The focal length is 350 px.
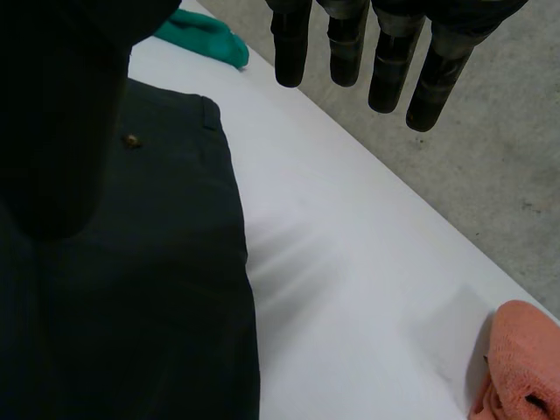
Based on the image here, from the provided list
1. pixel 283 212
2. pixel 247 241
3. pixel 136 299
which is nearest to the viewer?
pixel 136 299

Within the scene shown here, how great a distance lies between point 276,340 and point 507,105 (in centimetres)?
55.3

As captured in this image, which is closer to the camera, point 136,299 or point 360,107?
point 136,299

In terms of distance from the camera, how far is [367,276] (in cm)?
35.6

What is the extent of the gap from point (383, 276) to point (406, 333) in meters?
0.068

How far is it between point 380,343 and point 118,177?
25.3cm

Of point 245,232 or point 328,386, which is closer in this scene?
point 328,386

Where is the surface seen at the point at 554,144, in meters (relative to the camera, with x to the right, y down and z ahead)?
(0.433, -0.097, 0.533)

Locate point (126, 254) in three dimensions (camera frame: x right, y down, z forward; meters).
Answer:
(-0.093, 0.029, 0.213)

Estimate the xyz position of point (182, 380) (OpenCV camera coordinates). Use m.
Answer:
(-0.050, 0.092, 0.182)

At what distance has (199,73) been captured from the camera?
50.8 cm

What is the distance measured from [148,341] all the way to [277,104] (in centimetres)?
48.1

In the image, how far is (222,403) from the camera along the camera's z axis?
0.609 ft

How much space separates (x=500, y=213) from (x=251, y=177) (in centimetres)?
47.1

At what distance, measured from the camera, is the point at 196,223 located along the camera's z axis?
264 millimetres

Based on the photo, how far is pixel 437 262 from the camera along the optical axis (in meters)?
0.476

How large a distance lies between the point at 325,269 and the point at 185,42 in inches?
16.98

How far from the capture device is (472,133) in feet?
1.937

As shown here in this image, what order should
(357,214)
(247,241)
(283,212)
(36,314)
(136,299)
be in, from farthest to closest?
(357,214)
(283,212)
(247,241)
(136,299)
(36,314)

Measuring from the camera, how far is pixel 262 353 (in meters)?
0.228

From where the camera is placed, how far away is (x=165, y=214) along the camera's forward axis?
256 mm

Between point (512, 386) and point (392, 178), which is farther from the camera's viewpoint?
point (392, 178)

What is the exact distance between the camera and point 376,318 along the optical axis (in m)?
0.316
